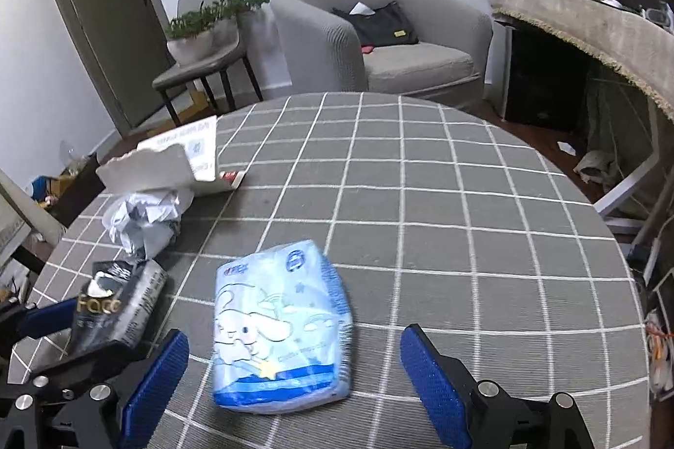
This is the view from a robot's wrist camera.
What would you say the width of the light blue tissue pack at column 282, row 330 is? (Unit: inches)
Close to 2.4 inches.
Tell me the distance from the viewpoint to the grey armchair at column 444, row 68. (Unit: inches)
Around 30.4 inches.
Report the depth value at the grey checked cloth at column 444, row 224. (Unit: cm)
Depth: 15.8 centimeters.
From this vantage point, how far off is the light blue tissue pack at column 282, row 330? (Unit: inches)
Looks like 4.8 inches.
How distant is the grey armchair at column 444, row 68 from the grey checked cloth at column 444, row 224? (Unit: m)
Somewhere around 0.939 meters.
